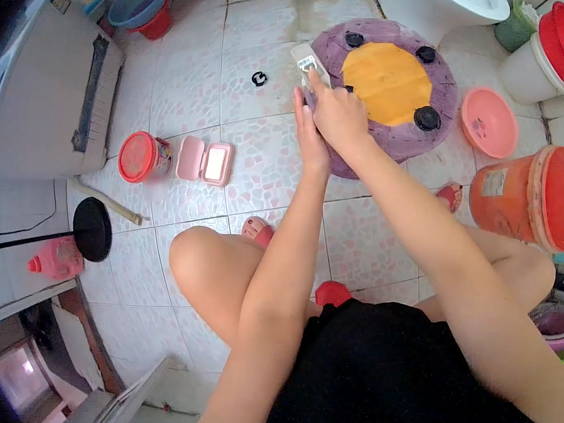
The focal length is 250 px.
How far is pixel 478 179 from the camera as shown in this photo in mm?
649

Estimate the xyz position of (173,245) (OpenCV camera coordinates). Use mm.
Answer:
(-154, 46, 320)

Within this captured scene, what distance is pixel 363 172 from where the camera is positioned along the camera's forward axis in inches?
12.26

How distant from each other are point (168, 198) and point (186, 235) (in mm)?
507

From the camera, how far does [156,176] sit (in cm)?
75.2

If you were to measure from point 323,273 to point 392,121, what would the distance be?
50.8cm

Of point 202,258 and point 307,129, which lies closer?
point 202,258

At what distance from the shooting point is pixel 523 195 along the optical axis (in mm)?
389

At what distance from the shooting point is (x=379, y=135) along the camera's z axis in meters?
0.391

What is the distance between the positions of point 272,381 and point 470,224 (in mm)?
835

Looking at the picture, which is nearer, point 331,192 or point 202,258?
point 202,258

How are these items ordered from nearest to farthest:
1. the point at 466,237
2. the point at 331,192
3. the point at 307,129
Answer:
the point at 466,237 → the point at 307,129 → the point at 331,192

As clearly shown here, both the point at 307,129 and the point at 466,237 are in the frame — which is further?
the point at 307,129

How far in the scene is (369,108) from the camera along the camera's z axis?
15.44 inches

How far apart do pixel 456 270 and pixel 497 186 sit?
0.549 meters

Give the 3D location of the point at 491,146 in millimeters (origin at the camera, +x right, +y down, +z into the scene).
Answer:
(752, -249, 638)

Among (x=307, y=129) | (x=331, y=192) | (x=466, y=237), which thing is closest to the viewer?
(x=466, y=237)

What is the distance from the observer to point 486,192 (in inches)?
22.71

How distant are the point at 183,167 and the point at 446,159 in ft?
2.888

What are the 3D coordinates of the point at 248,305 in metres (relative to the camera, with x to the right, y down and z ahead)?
(-0.046, 0.117, 0.296)

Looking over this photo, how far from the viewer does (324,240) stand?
737mm

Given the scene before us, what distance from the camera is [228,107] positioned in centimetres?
74.9

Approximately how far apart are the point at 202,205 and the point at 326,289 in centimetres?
46.6
